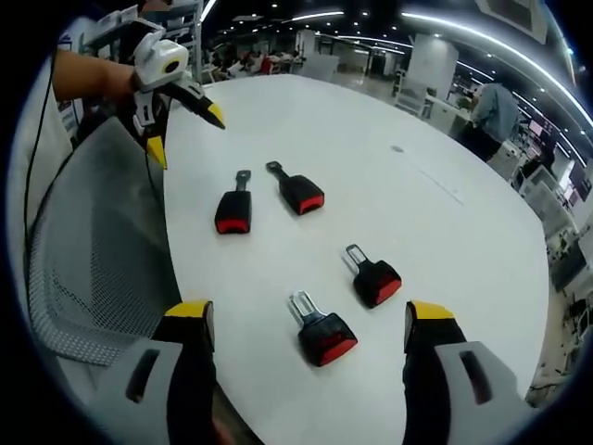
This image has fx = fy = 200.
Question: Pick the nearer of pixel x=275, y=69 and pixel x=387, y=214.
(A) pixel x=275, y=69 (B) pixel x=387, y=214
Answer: (B) pixel x=387, y=214

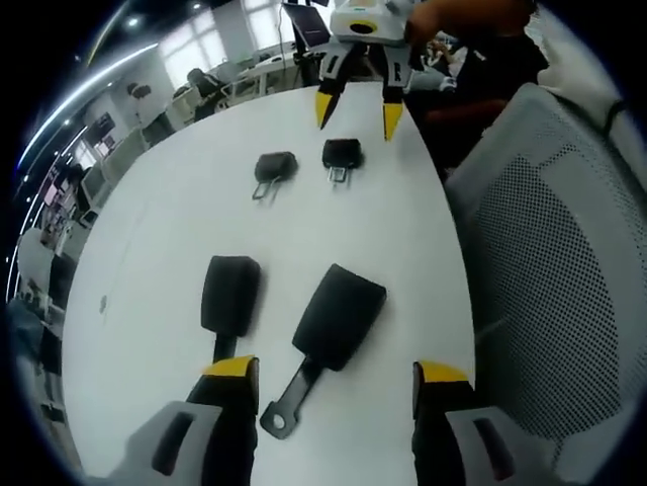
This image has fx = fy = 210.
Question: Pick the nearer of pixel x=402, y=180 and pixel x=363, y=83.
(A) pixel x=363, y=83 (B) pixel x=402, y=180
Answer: (B) pixel x=402, y=180

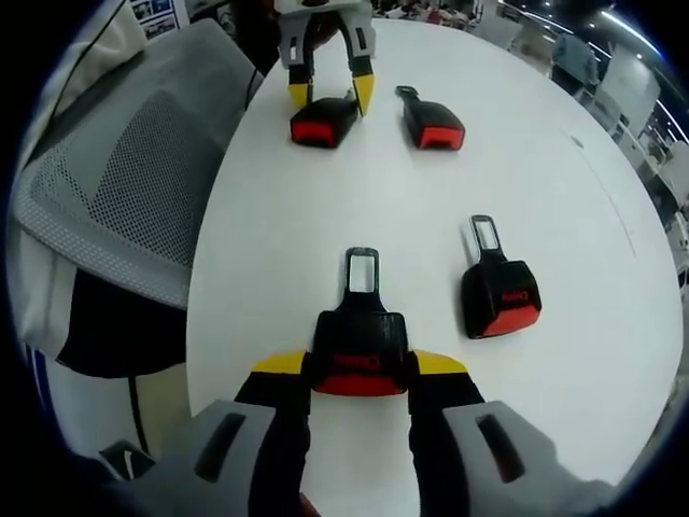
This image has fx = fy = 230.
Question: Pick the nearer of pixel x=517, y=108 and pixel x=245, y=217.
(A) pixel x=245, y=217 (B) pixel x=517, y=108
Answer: (A) pixel x=245, y=217

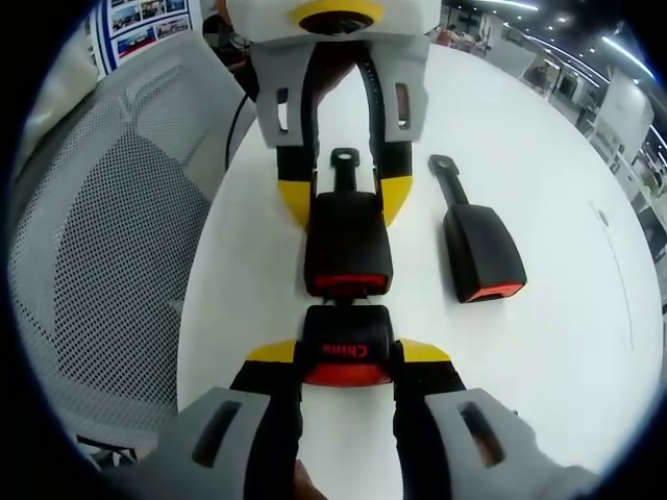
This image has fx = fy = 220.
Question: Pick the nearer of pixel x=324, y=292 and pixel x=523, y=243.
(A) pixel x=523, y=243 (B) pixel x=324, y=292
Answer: (B) pixel x=324, y=292

